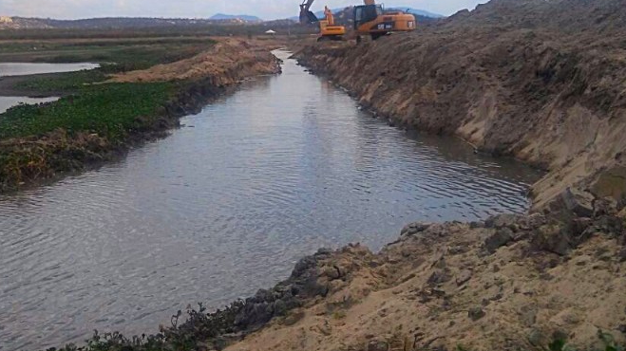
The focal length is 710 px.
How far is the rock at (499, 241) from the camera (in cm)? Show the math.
Endpoints: (484, 246), (513, 231)
Physical span ~ 36.5 cm
Apparent span = sqrt((513 - 484)**2 + (246 - 231)**2) = 33 px
Depth = focal length * physical span / apparent span = 710 * 36.5 / 33 = 785.3 cm
